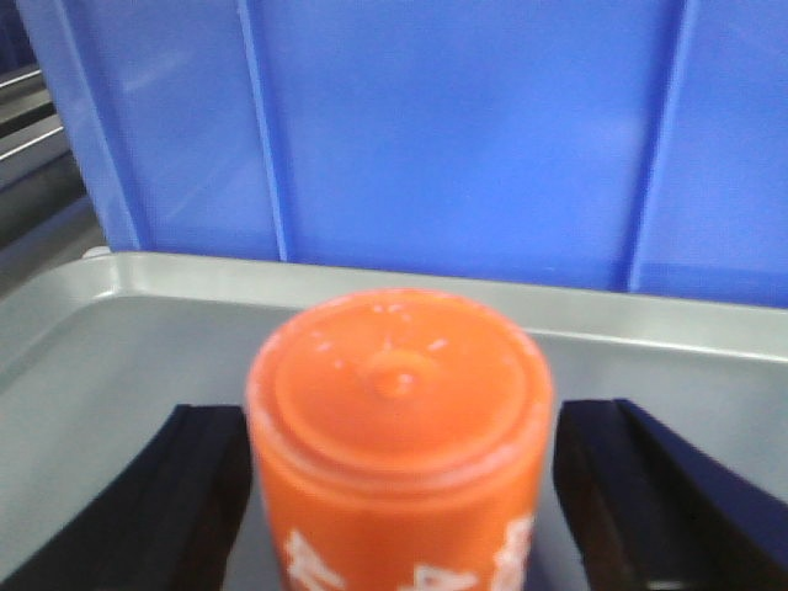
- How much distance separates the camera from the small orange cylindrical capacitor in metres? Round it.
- 0.09 m
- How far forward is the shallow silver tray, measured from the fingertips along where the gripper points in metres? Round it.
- 0.13 m
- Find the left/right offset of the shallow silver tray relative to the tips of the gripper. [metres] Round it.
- 0.10 m left
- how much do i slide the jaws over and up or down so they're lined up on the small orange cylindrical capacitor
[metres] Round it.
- 0.00 m right; 0.02 m up
